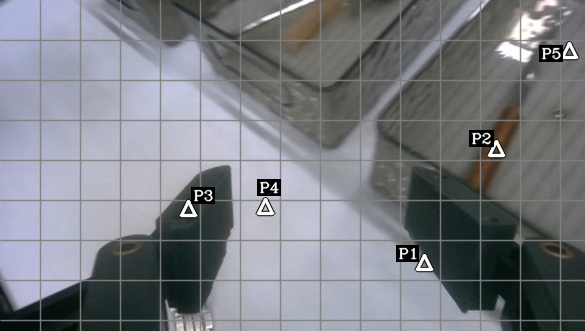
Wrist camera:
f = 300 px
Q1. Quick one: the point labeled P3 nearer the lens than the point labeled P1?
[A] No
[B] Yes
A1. B

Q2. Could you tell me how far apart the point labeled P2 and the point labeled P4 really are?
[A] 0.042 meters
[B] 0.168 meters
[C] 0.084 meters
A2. B

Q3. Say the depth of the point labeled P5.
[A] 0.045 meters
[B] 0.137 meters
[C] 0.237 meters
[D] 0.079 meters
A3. C

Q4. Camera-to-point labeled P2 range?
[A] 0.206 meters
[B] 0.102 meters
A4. A

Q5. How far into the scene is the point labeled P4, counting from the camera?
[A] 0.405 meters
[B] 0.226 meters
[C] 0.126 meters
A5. B

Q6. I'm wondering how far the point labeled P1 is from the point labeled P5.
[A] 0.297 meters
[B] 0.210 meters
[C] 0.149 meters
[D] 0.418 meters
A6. B

